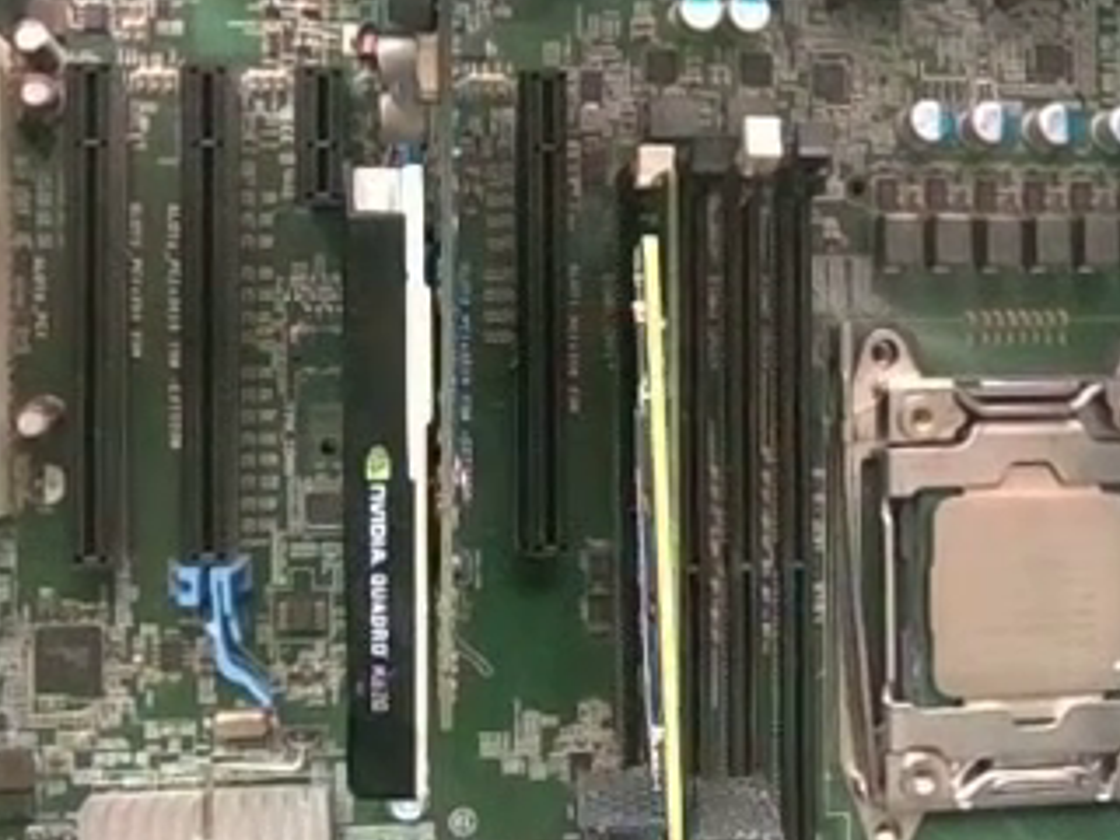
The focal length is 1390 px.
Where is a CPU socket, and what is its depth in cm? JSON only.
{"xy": [1027, 607], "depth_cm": 26.8}
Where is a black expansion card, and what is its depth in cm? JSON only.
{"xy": [386, 502], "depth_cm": 19.1}
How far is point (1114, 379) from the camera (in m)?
0.275
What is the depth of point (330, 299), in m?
0.259
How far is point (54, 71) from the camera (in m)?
0.251
